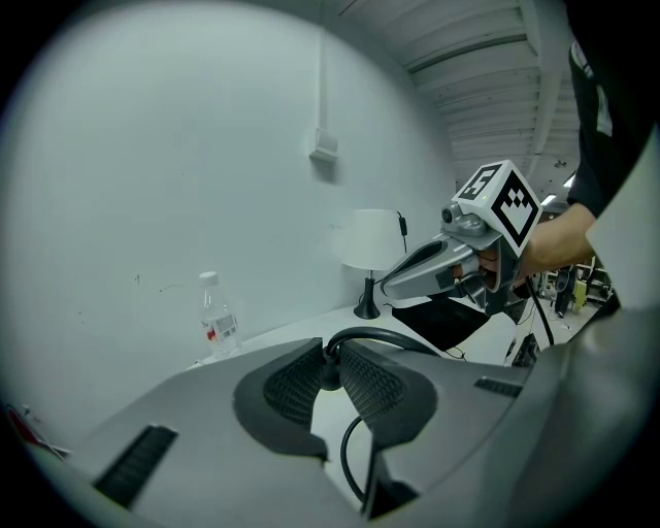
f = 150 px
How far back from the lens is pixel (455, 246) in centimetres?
13.3 centimeters.
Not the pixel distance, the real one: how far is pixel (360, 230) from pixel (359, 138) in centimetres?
42.0 centimeters.
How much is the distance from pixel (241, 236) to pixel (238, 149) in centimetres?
23.1 centimeters.
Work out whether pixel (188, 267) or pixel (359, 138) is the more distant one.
Pixel (359, 138).
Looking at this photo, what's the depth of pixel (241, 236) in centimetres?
36.0 centimeters.
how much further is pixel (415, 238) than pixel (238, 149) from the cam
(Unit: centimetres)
55.1 centimeters.
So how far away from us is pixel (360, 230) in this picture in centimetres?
43.2 centimeters.
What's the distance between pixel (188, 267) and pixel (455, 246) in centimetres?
49.0 centimeters.
